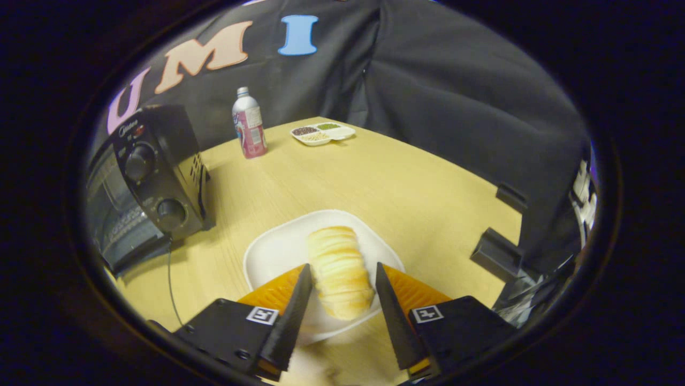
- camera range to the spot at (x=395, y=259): 0.16 meters
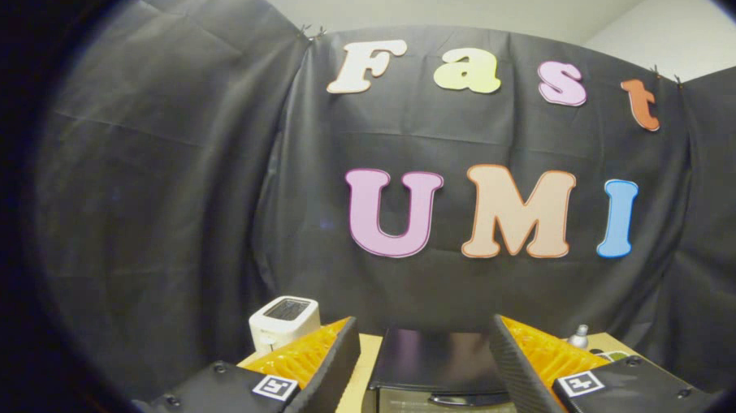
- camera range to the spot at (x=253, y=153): 0.90 meters
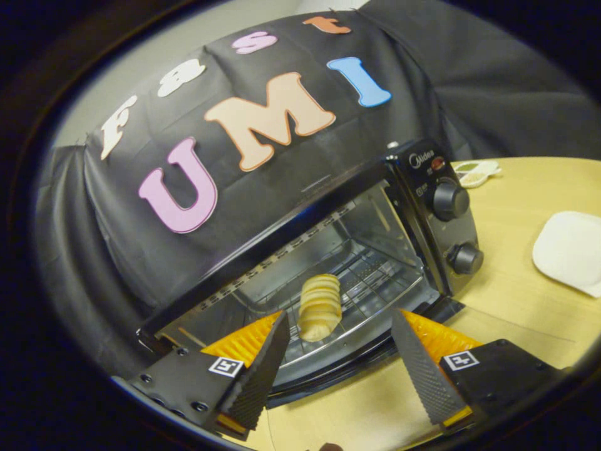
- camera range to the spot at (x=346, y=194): 0.13 meters
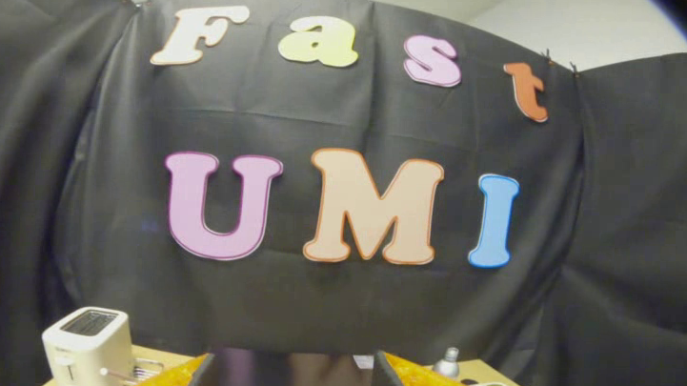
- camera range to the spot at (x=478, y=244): 0.85 meters
